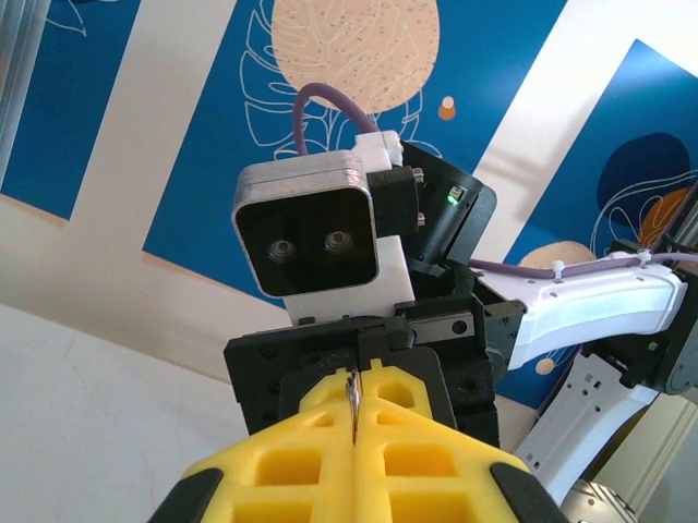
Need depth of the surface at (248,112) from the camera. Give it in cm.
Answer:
62.1 cm
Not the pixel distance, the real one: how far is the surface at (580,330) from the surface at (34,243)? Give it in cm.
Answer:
73.4 cm
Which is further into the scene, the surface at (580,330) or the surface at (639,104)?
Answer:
the surface at (639,104)
